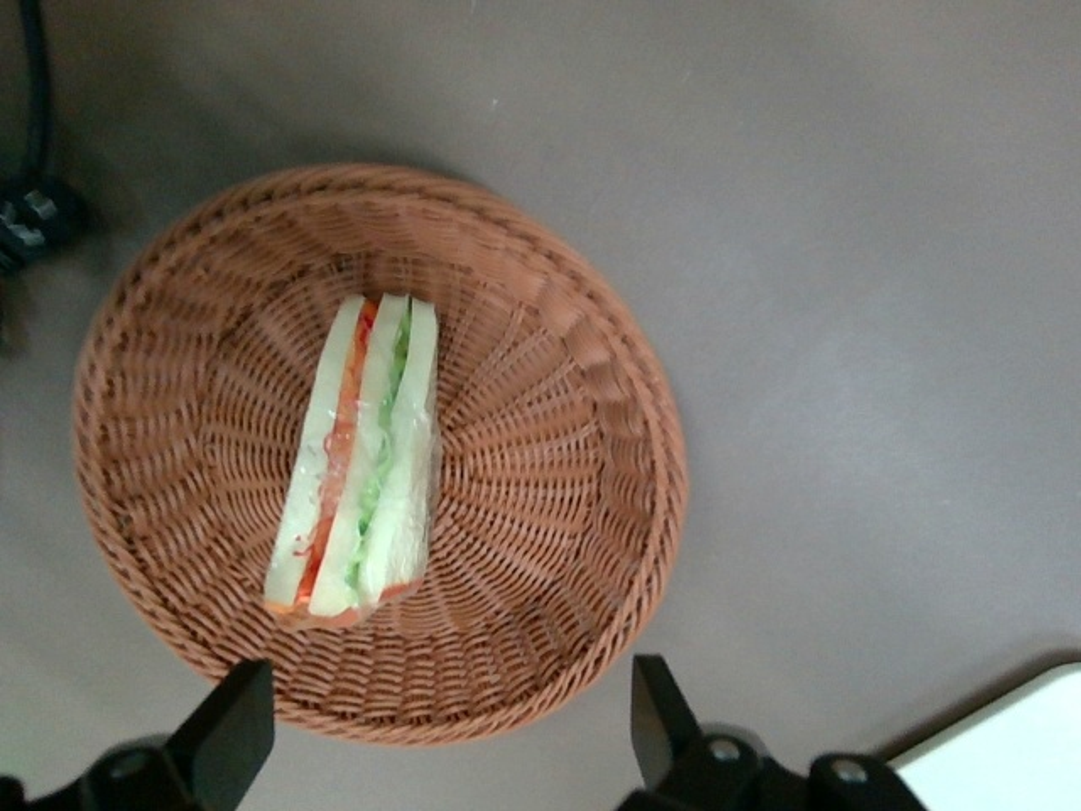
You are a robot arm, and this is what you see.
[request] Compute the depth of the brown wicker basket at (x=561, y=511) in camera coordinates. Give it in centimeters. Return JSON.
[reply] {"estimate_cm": 35.0}
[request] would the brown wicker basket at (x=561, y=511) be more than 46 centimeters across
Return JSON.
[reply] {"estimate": false}
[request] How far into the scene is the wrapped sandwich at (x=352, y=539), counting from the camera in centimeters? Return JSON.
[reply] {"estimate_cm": 25.0}
